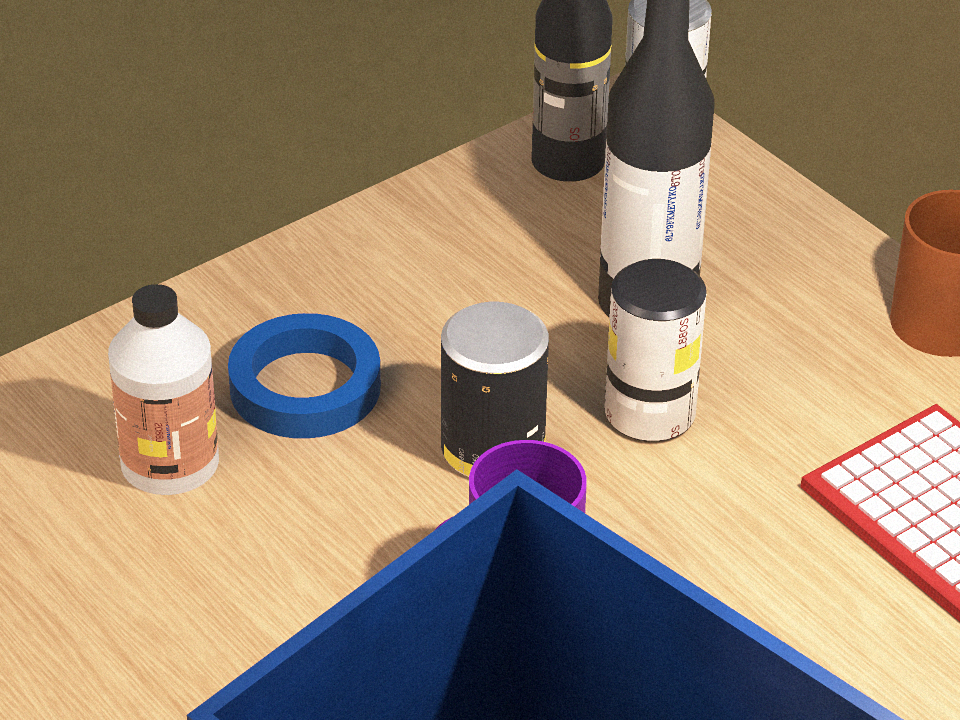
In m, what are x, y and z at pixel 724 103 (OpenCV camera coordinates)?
(0.313, -0.329, 3.346)

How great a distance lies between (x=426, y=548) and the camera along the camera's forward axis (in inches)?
58.28

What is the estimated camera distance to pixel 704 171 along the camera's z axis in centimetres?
188.5

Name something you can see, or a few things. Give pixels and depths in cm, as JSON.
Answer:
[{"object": "bottle", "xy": [163, 396], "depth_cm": 176.3}]

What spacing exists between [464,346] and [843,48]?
5.836 feet

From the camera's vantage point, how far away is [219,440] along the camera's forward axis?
6.124 ft

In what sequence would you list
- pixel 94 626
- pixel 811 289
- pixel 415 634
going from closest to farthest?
pixel 415 634, pixel 94 626, pixel 811 289

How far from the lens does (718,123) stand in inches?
85.02

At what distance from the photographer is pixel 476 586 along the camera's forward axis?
1.539m

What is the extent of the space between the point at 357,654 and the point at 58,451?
0.460m

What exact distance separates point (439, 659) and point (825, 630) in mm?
315

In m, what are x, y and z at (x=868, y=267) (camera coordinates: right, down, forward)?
(0.301, -0.072, 2.020)

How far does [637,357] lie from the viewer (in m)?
1.816

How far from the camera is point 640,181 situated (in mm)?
1871

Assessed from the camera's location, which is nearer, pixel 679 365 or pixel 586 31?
pixel 679 365

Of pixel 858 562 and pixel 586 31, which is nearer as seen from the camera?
pixel 858 562

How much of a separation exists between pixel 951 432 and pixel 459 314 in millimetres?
363

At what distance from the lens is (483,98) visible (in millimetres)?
3349
